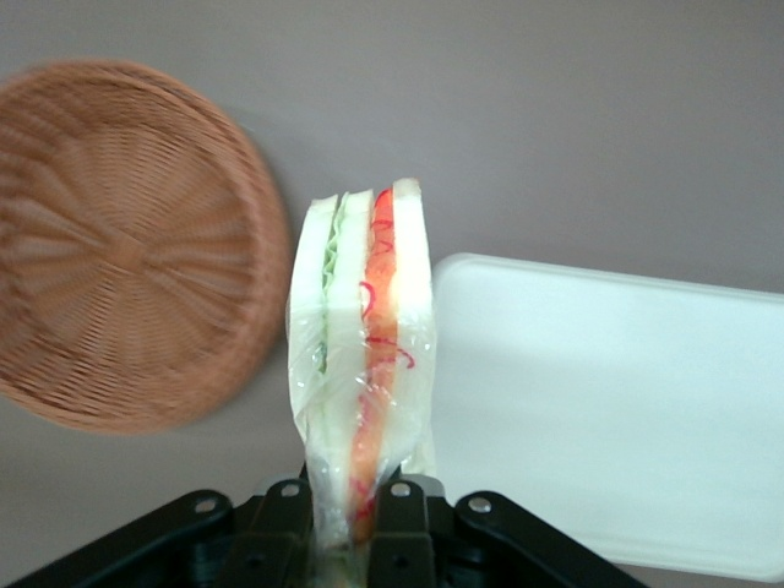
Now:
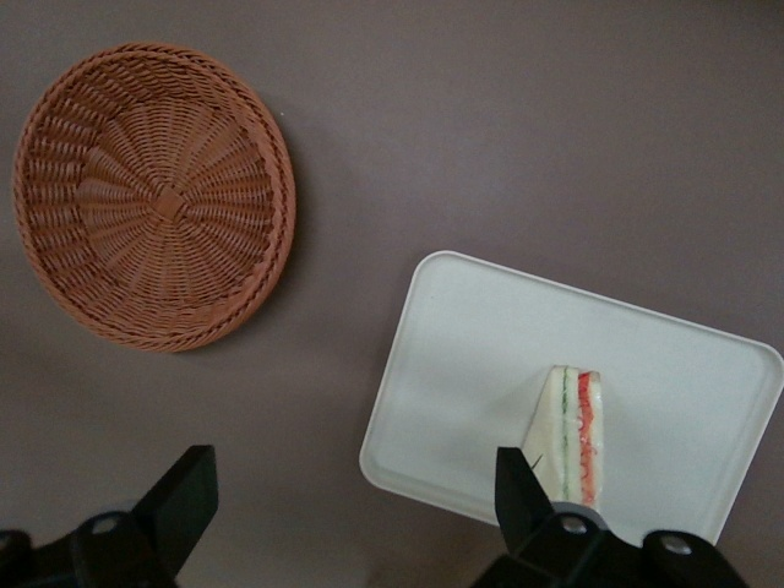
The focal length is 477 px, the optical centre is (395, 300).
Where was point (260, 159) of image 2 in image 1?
[229, 182]
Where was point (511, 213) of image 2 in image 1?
[529, 200]
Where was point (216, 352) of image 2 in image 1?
[212, 416]
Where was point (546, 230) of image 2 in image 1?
[572, 213]
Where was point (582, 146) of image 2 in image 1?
[597, 112]
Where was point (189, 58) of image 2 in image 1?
[123, 73]
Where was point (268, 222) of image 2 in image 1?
[251, 255]
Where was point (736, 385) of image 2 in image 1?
out of view
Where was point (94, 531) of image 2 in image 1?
on the gripper
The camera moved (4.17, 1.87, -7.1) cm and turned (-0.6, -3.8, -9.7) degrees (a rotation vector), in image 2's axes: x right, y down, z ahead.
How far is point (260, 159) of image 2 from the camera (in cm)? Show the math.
Same point in image 1: (229, 182)
Lens distortion: small
Without the rotation = (229, 182) rotated by (0.6, 3.8, 9.7) degrees = (285, 156)
Parallax in x = 285 - 260 = 25 px
Pixels from centre = 285 - 395 = -110 px
Depth = (focal length * move right - pixels from centre * move ahead) / parallax = (477 * 4.17 - (-110) * (-7.1)) / 25 = (1989.09 - 781) / 25 = 1208.09 / 25 = 48.3 cm
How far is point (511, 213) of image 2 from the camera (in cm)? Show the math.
Same point in image 1: (529, 200)
Lens distortion: small
Without the rotation = (529, 200) rotated by (0.6, 3.8, 9.7) degrees = (580, 220)
Parallax in x = 580 - 511 = 69 px
Pixels from centre = 580 - 395 = 185 px
Depth = (focal length * move right - pixels from centre * move ahead) / parallax = (477 * 4.17 - 185 * (-7.1)) / 69 = (1989.09 - (-1313.5)) / 69 = 3302.59 / 69 = 47.9 cm
